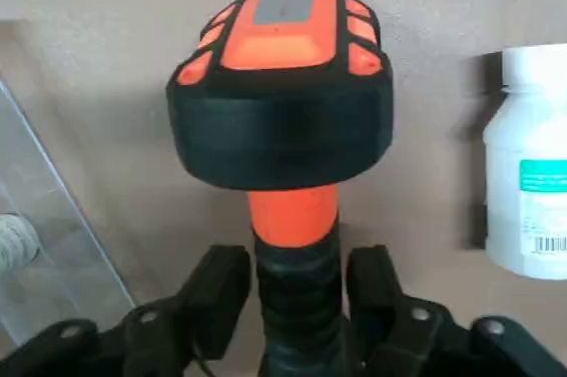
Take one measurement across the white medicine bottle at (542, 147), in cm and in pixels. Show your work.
Physical span ≈ 9.9 cm
Opposite edges: (542, 45), (542, 278)
Span in pixels = 278 - 45 = 233 px
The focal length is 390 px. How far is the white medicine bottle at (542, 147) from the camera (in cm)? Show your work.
Distance = focal length * physical span / span in pixels = 390 * 9.9 / 233 = 16.6 cm
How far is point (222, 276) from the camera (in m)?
0.118
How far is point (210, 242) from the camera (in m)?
0.208
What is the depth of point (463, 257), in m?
0.210
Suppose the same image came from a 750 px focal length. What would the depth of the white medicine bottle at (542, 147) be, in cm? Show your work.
Distance = focal length * physical span / span in pixels = 750 * 9.9 / 233 = 31.9 cm
